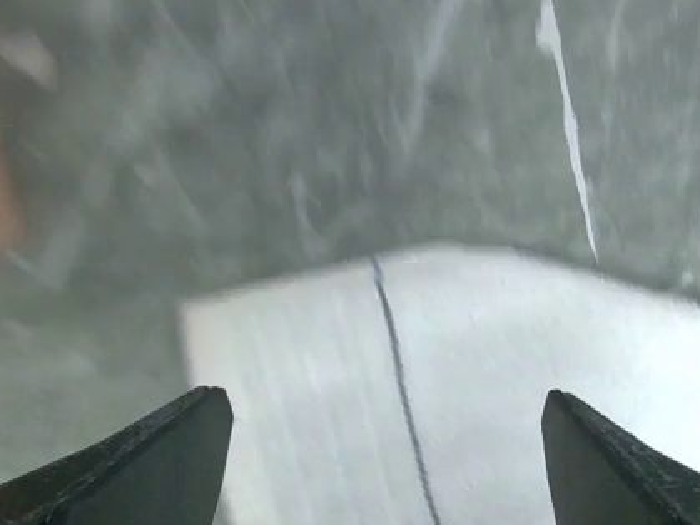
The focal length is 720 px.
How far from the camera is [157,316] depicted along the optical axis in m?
0.244

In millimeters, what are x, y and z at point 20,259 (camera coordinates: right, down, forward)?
(-102, 0, 235)

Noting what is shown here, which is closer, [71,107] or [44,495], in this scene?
[44,495]

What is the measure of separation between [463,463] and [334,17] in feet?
0.549

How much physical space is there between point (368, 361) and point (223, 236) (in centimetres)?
6.7

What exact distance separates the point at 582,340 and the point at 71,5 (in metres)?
0.212

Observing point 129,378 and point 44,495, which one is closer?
point 44,495

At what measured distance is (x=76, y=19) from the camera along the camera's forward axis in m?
0.237

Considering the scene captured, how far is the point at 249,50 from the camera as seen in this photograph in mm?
249

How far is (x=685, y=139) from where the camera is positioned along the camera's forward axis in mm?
288

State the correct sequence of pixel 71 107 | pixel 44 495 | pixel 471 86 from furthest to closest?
1. pixel 471 86
2. pixel 71 107
3. pixel 44 495

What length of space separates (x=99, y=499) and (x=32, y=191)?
166mm

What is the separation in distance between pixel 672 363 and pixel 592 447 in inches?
7.91

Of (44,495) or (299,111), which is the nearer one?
(44,495)

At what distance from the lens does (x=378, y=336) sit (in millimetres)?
259

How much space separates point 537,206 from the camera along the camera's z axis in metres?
0.273

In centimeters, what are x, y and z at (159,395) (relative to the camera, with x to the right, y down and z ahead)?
(-6.3, 4.5, 24.4)

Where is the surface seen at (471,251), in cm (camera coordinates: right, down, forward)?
(4.6, -0.4, 26.7)

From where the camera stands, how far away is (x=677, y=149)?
0.287 meters

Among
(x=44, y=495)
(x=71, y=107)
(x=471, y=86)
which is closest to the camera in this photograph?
(x=44, y=495)

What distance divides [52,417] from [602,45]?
0.783 feet

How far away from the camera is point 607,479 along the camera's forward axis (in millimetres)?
98

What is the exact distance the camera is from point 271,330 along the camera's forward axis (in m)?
0.251
